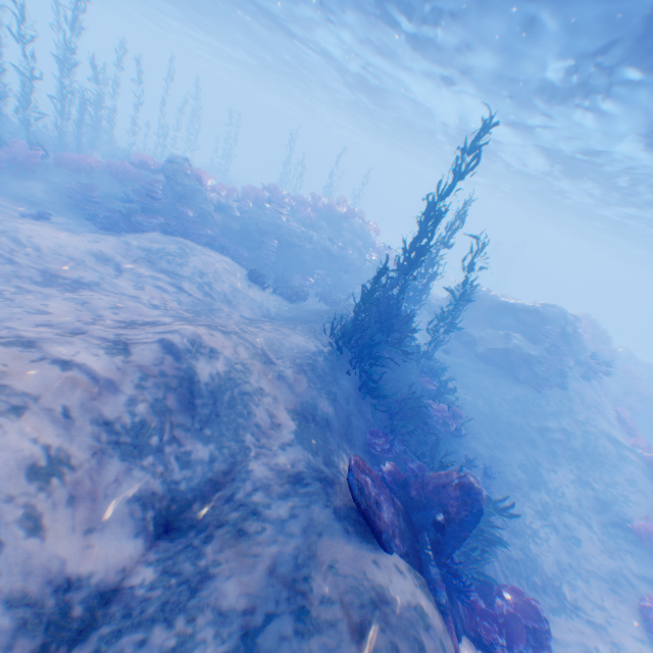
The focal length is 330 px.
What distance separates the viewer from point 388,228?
2977 inches

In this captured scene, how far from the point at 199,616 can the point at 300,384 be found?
4436mm

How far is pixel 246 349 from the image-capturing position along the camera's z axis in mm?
6590

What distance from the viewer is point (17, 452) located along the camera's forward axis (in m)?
3.32

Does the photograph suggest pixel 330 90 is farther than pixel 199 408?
Yes

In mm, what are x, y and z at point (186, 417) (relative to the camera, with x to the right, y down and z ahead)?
(-2179, 1418, 5070)

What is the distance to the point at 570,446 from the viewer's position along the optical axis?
14039 mm

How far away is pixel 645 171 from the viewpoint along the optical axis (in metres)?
17.8

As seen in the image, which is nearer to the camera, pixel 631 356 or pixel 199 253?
pixel 199 253

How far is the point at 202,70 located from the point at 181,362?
90.1 m

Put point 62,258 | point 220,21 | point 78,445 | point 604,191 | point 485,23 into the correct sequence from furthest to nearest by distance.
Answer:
1. point 220,21
2. point 604,191
3. point 485,23
4. point 62,258
5. point 78,445

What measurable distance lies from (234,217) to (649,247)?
145ft

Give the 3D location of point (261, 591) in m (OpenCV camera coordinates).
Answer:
(-0.73, 2.99, 3.68)

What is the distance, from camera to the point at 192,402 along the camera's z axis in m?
5.23

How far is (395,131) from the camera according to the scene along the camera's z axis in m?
38.2

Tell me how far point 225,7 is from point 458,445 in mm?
31999

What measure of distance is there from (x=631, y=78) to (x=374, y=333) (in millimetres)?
12485

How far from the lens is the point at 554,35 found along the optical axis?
1086 cm

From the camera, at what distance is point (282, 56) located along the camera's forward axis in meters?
29.4

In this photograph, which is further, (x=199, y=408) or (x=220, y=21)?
(x=220, y=21)

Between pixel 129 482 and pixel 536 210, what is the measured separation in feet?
186

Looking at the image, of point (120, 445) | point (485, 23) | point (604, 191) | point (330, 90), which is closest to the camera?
point (120, 445)

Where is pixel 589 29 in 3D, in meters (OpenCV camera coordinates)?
(7.99, -9.05, 9.93)
